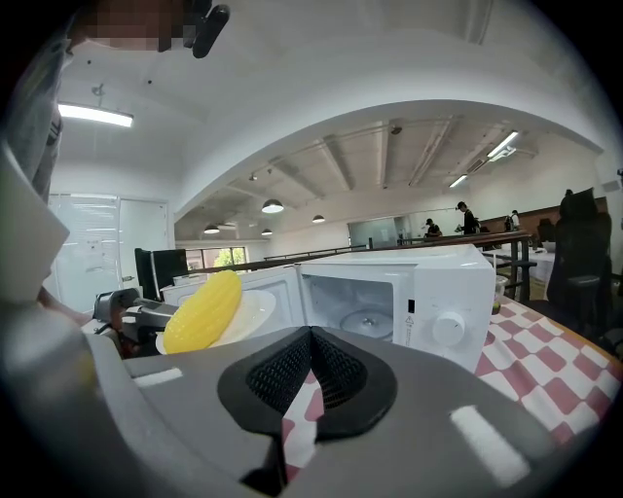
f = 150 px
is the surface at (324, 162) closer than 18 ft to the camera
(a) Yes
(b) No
(a) Yes

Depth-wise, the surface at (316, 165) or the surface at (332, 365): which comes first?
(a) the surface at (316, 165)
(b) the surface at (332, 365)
(b) the surface at (332, 365)

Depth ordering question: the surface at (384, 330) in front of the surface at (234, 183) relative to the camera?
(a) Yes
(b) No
(a) Yes

